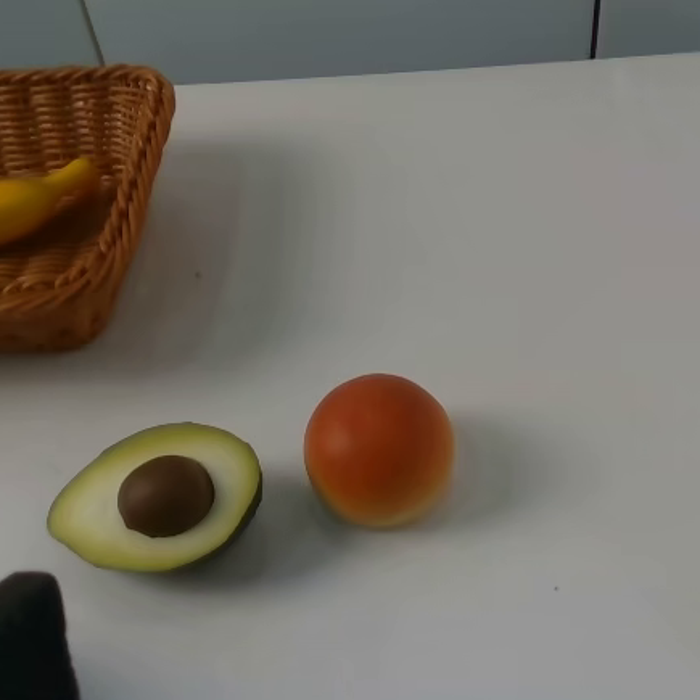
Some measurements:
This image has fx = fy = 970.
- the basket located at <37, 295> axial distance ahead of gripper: 319 millimeters
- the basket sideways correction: Left: 172 millimeters
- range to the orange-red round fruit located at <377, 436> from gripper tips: 279 millimeters
